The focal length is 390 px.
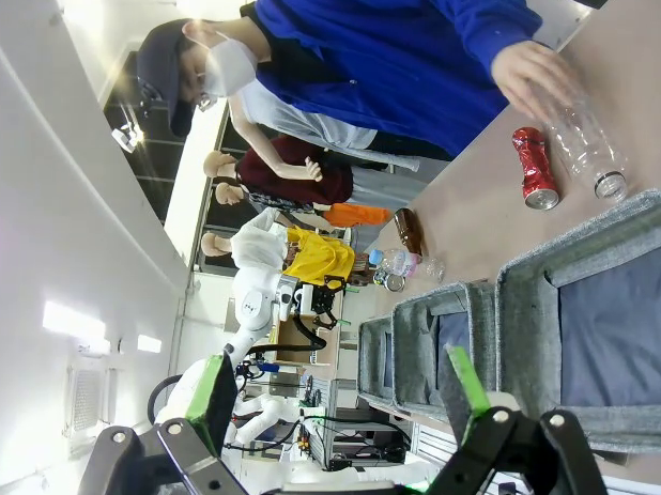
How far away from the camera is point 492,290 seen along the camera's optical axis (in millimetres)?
565

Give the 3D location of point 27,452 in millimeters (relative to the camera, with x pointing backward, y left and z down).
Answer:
(-1538, 1792, 1198)

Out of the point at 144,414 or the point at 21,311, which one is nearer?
the point at 21,311

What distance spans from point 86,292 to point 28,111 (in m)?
1.45

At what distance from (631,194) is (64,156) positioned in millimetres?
2722

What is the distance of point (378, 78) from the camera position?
689 millimetres

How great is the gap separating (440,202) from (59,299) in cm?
241.8

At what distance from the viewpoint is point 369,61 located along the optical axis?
66.2 centimetres

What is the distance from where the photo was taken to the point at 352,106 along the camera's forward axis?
735 millimetres

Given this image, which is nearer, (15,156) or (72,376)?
(15,156)

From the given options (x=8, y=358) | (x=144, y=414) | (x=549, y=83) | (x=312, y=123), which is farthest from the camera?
(x=144, y=414)

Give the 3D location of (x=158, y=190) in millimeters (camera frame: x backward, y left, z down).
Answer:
(-5438, 2594, -870)

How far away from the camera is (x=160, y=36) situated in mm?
605

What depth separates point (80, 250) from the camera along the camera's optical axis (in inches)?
93.92

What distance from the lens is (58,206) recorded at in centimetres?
203.2

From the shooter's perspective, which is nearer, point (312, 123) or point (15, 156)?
point (312, 123)

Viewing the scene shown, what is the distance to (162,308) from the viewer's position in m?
4.39

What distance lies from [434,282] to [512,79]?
53.4 centimetres

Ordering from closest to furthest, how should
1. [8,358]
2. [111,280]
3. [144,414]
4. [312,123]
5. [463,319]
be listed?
[463,319] < [312,123] < [8,358] < [111,280] < [144,414]

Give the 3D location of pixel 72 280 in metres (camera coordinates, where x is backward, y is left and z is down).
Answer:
(-2.283, 1.803, 0.220)

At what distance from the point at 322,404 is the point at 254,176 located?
145.7 cm

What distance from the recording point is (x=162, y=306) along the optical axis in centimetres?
438.8

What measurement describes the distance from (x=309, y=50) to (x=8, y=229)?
1894 mm
